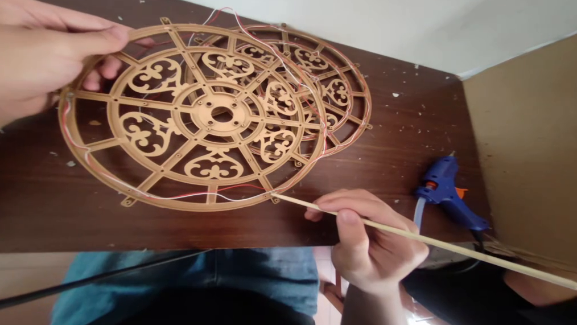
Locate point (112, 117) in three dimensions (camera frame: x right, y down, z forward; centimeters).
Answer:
(-16.0, -5.3, 14.3)

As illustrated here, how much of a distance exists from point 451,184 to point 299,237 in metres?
0.242

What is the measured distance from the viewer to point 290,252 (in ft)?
1.222

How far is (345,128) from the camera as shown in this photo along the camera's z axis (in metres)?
0.282

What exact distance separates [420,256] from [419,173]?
19.3cm

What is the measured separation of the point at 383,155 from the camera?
11.53 inches

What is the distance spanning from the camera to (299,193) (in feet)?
0.755

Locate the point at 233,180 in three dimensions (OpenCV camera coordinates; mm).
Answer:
(-59, 25, 190)

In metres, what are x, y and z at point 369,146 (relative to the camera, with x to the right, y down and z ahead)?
(0.115, -0.032, 0.285)

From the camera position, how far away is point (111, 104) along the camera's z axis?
0.465ft

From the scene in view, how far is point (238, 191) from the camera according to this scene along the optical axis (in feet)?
0.687

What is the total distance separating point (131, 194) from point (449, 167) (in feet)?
1.344

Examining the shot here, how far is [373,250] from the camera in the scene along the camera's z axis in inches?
6.89

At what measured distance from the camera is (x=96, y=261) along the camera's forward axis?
26.5cm

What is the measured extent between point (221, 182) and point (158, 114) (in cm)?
12.3

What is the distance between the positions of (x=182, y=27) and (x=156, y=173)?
20.6 cm

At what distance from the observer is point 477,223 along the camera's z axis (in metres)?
0.309

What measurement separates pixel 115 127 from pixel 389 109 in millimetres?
367
